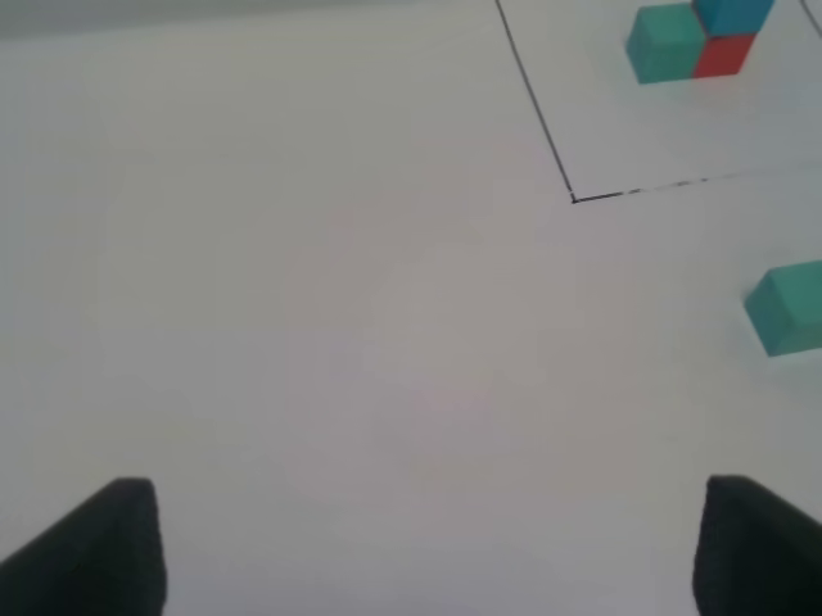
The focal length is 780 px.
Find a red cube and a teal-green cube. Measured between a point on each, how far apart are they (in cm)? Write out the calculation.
Red cube: at (723, 57), depth: about 59.5 cm
Teal-green cube: at (665, 41), depth: about 57.8 cm
Gap in the image plane: about 4.9 cm
Depth gap = 59.5 - 57.8 = 1.7 cm
Distance = sqrt(gap in the image plane^2 + depth gap^2) = sqrt(4.9^2 + 1.7^2) = 5.2 cm
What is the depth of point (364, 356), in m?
0.48
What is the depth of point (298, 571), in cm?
41.0
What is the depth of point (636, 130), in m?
0.58
